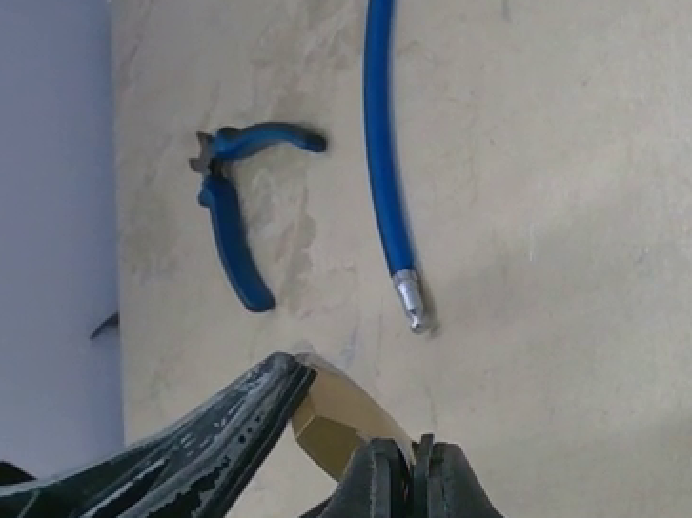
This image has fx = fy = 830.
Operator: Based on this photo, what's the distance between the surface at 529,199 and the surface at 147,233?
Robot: 421 millimeters
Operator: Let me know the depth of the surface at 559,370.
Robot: 319 millimeters
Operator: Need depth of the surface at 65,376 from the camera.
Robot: 717 millimeters
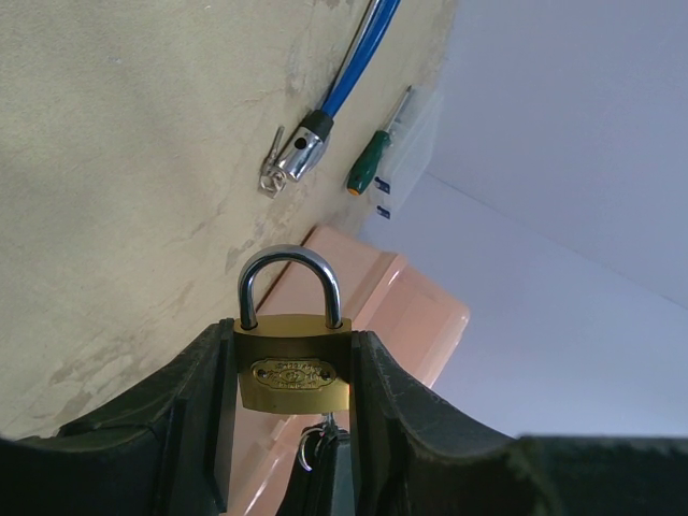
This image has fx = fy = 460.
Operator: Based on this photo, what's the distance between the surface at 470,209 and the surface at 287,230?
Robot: 510 millimeters
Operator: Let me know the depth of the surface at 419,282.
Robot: 531 millimeters
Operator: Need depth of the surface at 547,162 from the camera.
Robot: 739 millimeters
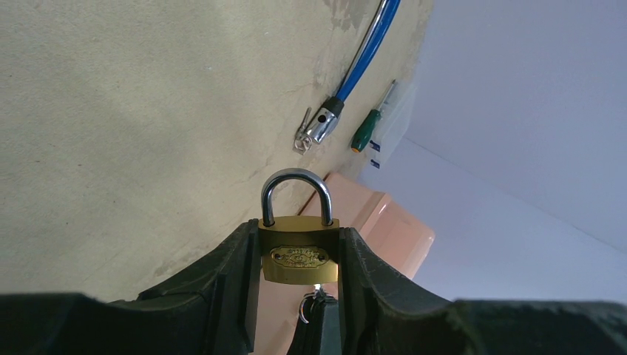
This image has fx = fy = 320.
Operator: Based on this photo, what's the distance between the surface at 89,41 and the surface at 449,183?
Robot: 854 millimeters
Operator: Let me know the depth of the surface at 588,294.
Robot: 718 millimeters
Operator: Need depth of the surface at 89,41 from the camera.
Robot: 143 millimeters
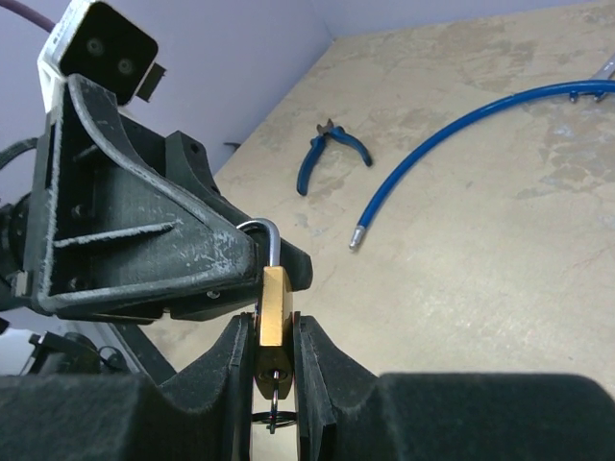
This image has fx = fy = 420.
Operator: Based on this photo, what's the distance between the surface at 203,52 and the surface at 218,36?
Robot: 43 millimeters
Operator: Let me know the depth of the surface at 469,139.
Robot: 519 millimeters
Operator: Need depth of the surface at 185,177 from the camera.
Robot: 204 millimeters
